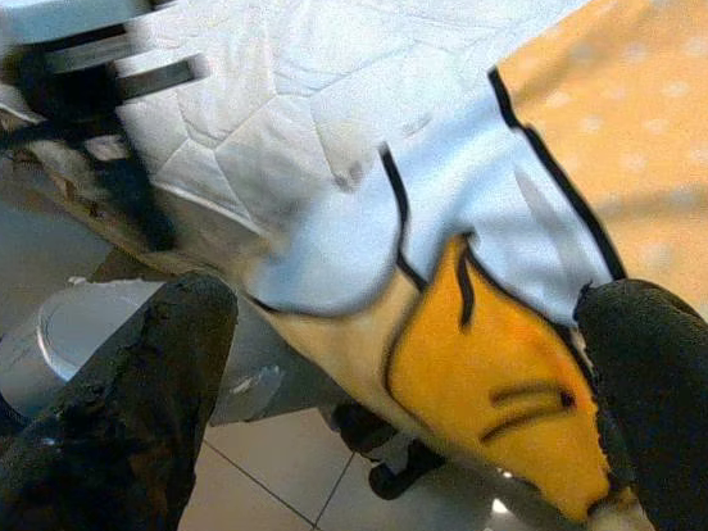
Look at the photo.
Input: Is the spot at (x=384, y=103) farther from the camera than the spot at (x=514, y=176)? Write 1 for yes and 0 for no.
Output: 1
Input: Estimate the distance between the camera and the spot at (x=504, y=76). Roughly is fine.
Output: 28 centimeters
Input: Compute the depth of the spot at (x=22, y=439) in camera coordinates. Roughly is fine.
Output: 6 centimeters
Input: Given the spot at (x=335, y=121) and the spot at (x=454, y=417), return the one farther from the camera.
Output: the spot at (x=335, y=121)
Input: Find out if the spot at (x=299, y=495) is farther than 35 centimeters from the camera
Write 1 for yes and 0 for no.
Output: 1
